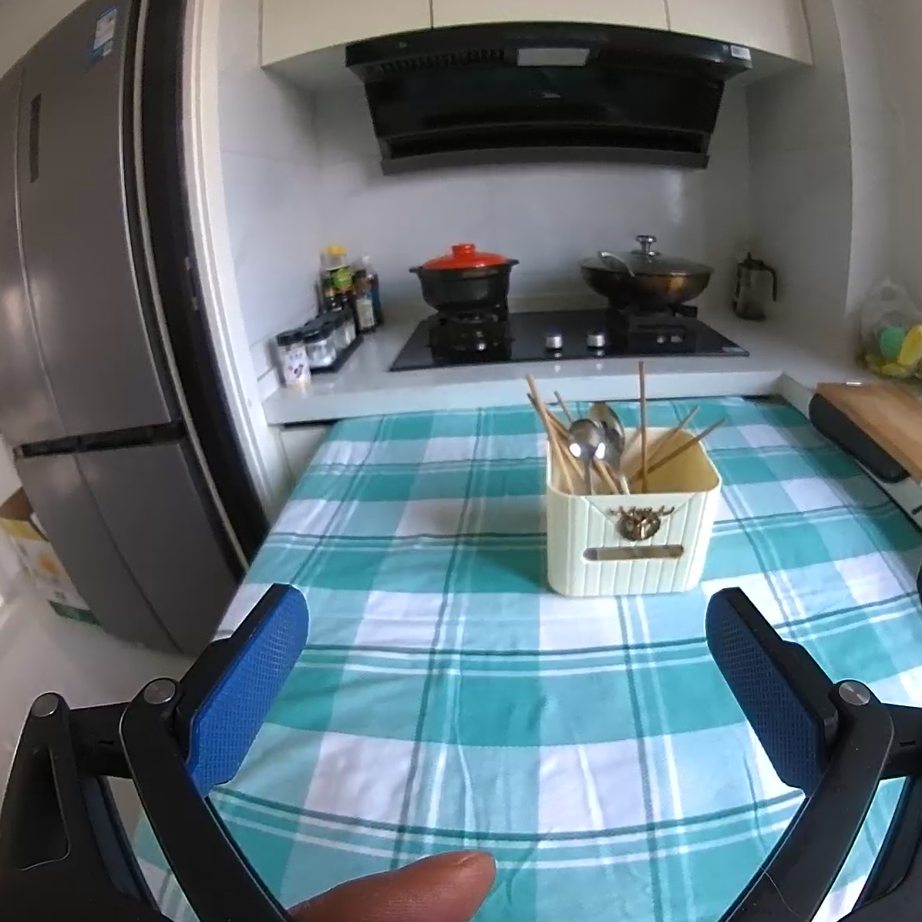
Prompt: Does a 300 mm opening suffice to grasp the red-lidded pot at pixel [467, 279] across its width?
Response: Yes

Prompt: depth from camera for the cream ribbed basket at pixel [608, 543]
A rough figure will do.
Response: The camera is 425 mm from the cream ribbed basket at pixel [608, 543].

